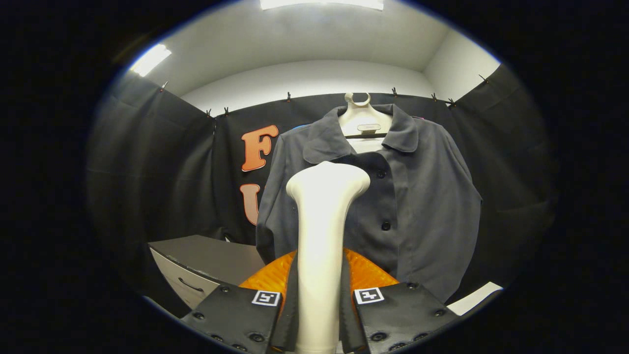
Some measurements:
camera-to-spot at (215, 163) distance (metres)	1.068
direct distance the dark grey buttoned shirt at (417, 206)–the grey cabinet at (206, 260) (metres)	0.581
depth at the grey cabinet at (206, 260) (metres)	0.352
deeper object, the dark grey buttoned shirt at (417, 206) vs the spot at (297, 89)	spot at (297, 89)
